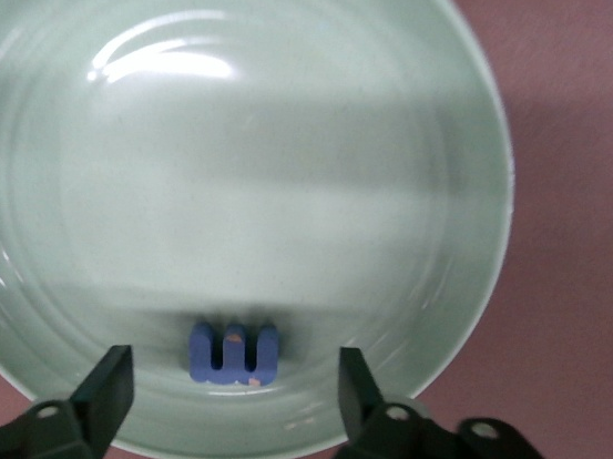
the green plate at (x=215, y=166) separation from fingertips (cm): 8
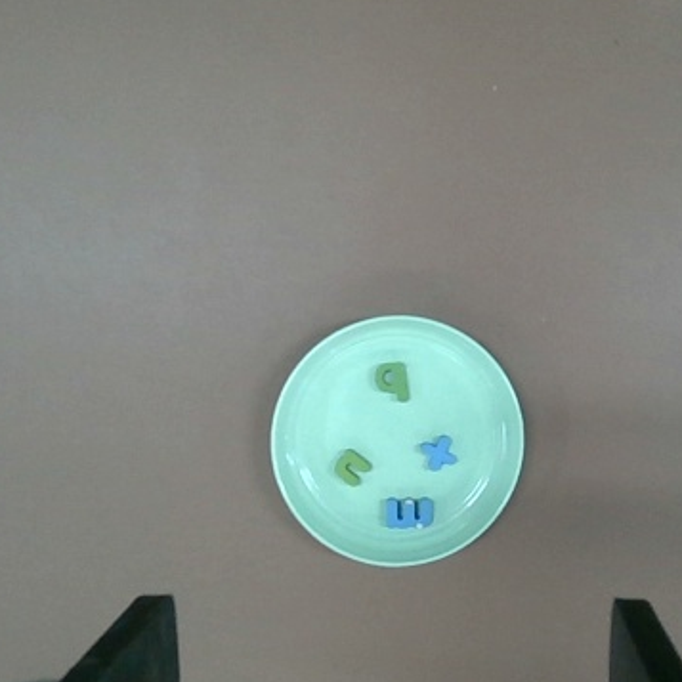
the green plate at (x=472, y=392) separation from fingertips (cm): 45
